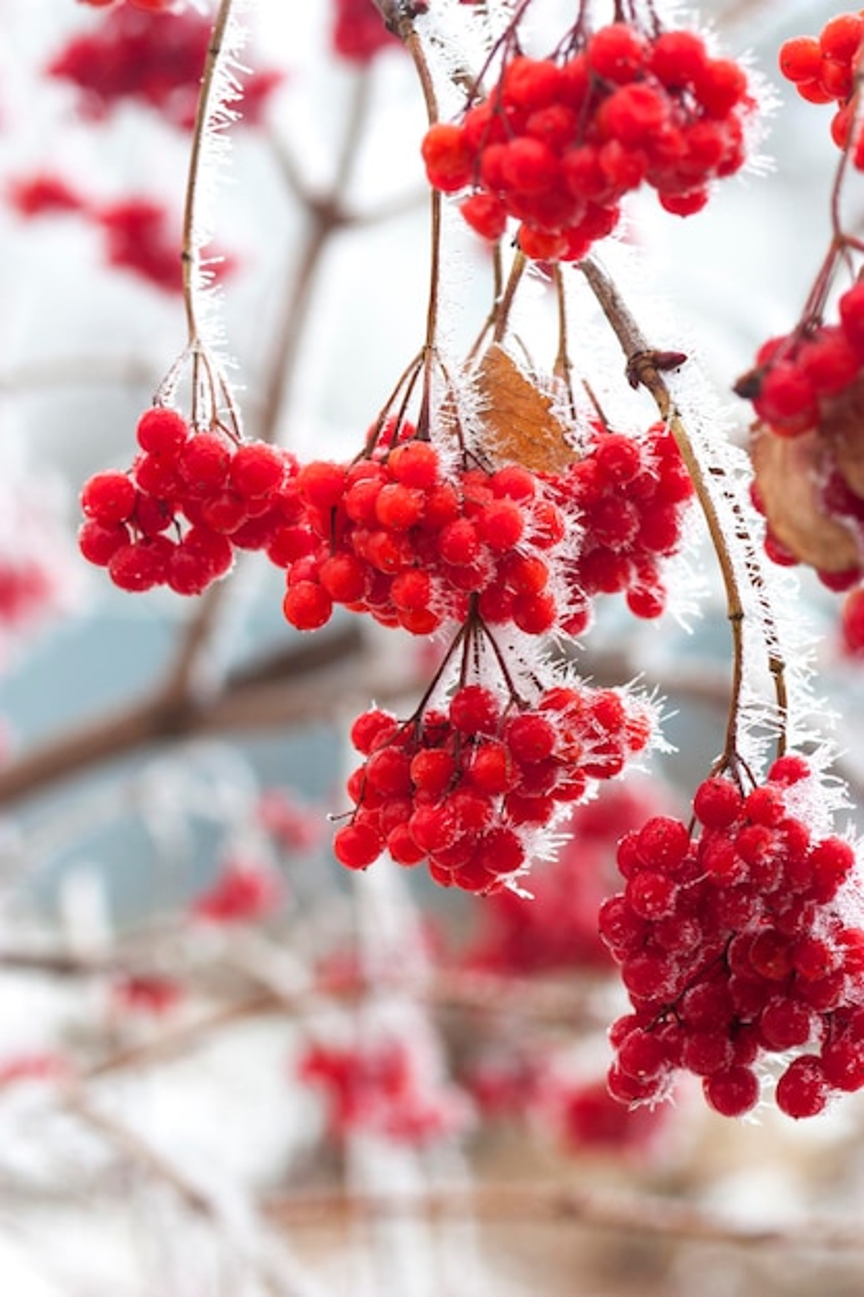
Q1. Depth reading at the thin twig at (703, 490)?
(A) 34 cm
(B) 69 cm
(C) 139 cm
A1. A

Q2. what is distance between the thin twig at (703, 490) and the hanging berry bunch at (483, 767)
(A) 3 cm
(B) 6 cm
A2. B

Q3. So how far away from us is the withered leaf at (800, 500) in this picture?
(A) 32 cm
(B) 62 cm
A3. A

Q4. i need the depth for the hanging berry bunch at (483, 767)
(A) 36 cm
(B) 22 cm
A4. A

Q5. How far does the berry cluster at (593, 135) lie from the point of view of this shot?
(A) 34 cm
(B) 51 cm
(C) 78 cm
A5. A

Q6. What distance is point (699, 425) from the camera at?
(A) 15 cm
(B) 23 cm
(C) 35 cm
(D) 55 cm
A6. C

